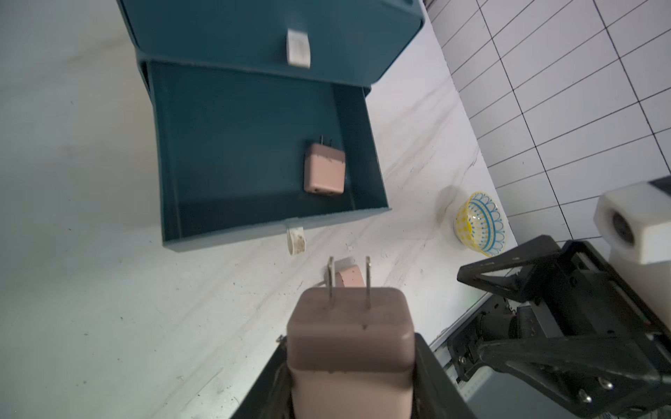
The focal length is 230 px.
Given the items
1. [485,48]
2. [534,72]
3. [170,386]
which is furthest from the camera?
[485,48]

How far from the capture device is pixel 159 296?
23.5 cm

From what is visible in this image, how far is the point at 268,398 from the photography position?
0.206 feet

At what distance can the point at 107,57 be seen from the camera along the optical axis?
256mm

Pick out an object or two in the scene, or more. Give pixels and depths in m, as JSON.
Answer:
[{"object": "patterned bowl", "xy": [479, 222], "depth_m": 0.486}]

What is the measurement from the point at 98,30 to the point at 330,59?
283 mm

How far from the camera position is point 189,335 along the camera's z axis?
0.240 metres

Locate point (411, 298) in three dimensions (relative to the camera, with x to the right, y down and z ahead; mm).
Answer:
(112, 140, 397)

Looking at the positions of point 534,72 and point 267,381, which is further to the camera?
point 534,72

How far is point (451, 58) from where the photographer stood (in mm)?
676

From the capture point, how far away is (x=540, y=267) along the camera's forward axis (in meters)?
0.195

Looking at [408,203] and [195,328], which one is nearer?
[195,328]

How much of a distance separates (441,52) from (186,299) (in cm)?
73.8

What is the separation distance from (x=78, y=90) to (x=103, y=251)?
0.514 ft

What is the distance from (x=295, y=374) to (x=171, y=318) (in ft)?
0.777

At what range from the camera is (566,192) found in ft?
1.756

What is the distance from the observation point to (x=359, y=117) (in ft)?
0.771

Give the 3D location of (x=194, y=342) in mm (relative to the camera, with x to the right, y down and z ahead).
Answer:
(-155, 128, 241)
